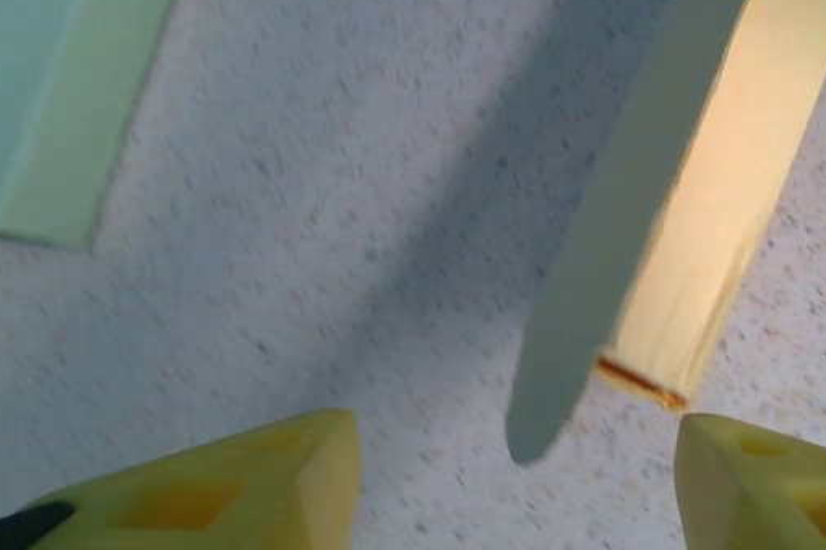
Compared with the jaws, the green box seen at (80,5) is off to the left.
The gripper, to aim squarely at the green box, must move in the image up.
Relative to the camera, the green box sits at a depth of 0.292 metres.
